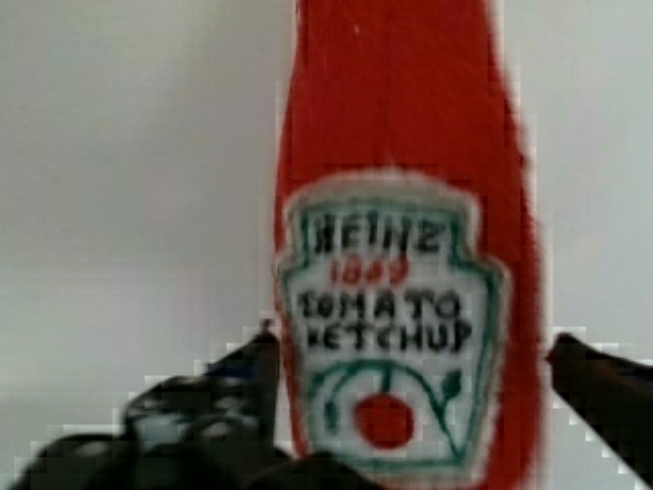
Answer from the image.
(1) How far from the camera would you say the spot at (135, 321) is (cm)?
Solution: around 20.5 cm
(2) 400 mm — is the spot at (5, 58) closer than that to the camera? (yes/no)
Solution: yes
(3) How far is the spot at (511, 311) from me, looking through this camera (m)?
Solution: around 0.155 m
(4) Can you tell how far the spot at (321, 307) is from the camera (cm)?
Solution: around 14.9 cm
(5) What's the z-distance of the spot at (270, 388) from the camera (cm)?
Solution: around 13.1 cm
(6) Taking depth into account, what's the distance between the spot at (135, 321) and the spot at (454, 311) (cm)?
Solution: around 10.8 cm
